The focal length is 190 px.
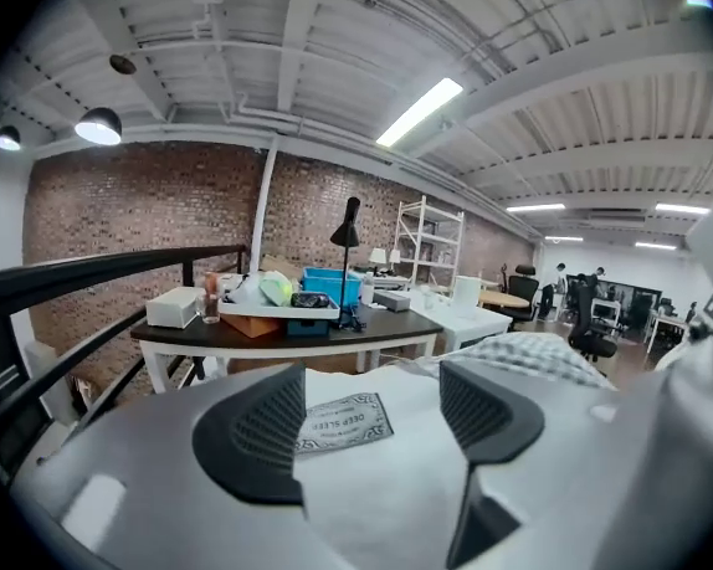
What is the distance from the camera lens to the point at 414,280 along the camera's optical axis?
2634 millimetres

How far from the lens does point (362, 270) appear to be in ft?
8.316

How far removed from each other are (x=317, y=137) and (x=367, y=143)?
0.687 m

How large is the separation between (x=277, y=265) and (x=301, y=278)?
0.143 metres

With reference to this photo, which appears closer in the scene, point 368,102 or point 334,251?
point 368,102

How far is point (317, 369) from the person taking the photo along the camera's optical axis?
1630 mm

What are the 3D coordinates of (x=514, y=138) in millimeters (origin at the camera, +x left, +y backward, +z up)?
(-2153, -1620, 2018)

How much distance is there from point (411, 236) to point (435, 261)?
1.069 metres

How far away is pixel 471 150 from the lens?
225.9 cm

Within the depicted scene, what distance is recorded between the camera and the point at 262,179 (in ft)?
7.496

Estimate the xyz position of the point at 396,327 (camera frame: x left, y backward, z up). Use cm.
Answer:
(-17.1, -78.7, -18.3)

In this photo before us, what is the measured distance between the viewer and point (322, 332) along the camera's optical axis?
25.20 inches

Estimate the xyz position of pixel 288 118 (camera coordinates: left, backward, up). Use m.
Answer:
(0.868, -1.746, 1.986)

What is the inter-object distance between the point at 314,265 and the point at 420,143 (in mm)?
2326

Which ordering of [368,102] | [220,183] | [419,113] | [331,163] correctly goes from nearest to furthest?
[419,113]
[368,102]
[220,183]
[331,163]

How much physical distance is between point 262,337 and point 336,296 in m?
0.456

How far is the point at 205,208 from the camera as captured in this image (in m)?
2.098

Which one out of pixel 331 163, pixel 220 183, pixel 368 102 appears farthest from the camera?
pixel 331 163

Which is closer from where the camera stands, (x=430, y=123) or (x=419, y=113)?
(x=419, y=113)

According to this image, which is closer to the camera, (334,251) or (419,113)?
(419,113)

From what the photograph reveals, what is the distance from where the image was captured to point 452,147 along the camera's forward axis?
2.302 m

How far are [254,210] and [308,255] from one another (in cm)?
99.5

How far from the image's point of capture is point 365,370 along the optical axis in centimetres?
164.2
